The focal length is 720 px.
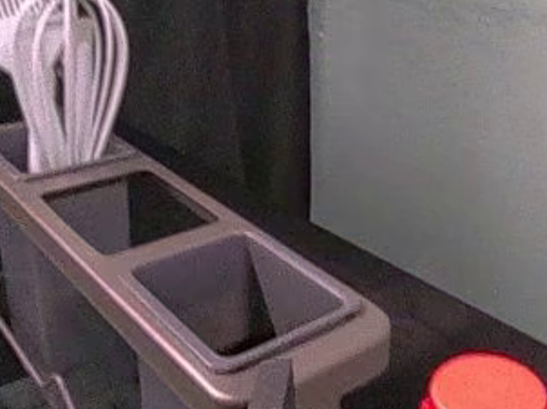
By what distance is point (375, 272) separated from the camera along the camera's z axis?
53.0 cm

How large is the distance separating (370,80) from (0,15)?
661mm

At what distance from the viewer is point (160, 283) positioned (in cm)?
24.9

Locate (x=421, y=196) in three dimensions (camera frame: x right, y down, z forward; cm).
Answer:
(19.2, -1.0, 91.8)

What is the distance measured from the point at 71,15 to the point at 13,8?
3.6 cm

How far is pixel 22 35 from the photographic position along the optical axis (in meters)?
0.312

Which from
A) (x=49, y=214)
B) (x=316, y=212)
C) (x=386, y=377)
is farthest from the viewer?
(x=316, y=212)

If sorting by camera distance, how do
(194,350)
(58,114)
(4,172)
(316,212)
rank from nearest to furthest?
(194,350) → (4,172) → (58,114) → (316,212)

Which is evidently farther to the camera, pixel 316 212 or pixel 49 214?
pixel 316 212

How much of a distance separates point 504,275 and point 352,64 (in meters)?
0.339

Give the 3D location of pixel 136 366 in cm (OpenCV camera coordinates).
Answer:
(-6.6, 7.9, 38.1)

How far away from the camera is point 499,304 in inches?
34.27

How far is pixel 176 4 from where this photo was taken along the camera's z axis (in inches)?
37.05

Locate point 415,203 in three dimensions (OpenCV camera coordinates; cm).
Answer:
(18.7, -0.1, 92.8)

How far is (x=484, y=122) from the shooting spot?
2.630 ft

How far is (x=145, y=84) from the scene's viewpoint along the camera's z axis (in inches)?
38.58

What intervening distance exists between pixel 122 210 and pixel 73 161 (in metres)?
0.034

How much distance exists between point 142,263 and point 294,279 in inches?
1.95

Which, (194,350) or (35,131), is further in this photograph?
(35,131)

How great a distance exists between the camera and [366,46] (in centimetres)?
91.3

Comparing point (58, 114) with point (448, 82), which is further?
point (448, 82)

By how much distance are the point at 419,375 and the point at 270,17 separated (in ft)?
2.055

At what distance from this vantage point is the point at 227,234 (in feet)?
0.856
